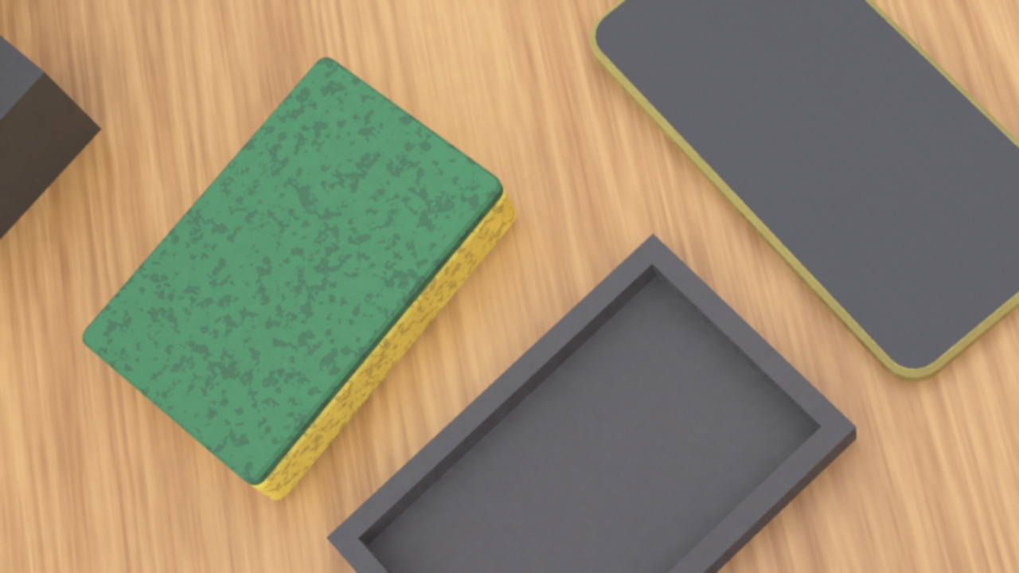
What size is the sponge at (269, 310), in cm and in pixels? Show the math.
Actual size ≈ 11.2 cm
Edge pixels: (177, 422), (424, 125)
Size in the image = √((424 - 177)² + (422 - 125)²) = 386 px
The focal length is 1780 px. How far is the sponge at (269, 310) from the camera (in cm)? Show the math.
Depth = focal length · actual size / size in the image = 1780 · 11.2 / 386 = 51.6 cm
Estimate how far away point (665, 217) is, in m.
0.529
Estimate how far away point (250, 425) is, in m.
0.504
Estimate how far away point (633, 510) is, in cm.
49.9
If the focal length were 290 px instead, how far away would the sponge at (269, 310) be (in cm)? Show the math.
Depth = focal length · actual size / size in the image = 290 · 11.2 / 386 = 8.4 cm
